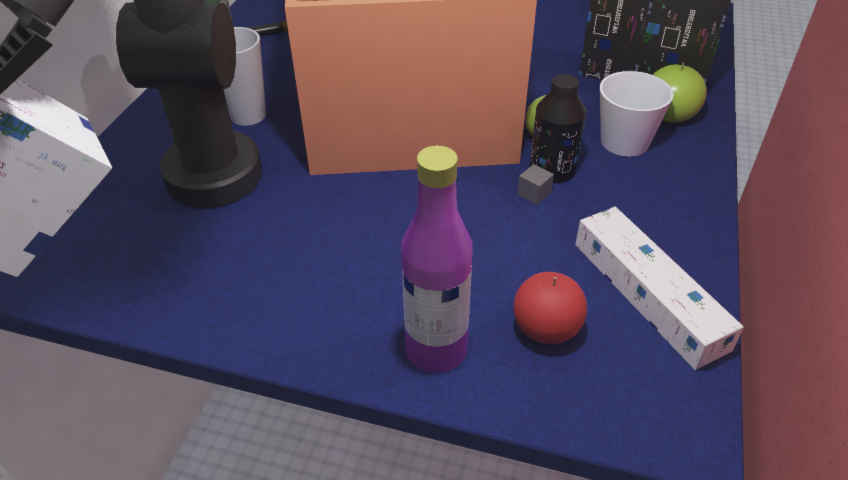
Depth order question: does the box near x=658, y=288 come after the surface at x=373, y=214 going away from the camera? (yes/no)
no
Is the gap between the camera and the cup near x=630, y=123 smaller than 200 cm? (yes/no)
yes
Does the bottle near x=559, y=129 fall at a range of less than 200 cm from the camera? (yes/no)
yes
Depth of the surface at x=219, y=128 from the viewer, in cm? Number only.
82.1
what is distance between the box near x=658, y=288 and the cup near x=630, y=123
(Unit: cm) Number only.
25.0
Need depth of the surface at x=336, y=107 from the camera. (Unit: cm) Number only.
83.4
